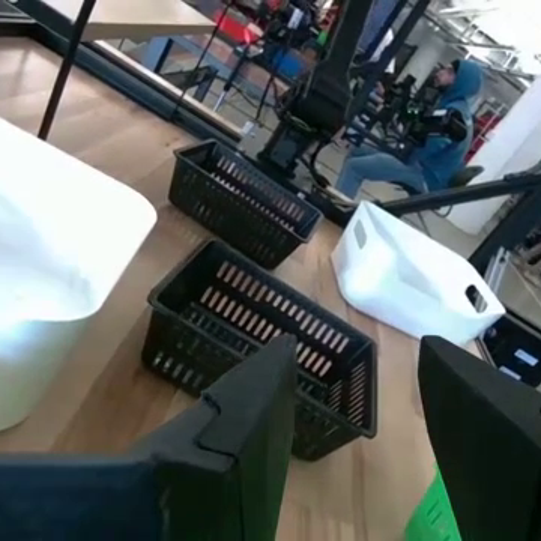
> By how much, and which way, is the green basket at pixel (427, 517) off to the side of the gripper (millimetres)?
54 millimeters to the right.
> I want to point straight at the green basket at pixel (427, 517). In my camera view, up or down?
Down, toward the green basket at pixel (427, 517).
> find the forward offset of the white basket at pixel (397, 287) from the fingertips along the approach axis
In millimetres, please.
414 millimeters.
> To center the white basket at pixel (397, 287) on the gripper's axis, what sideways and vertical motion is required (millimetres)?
It's 73 millimeters to the right and 146 millimeters down in the gripper's frame.
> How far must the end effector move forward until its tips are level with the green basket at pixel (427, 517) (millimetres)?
Close to 133 millimeters.
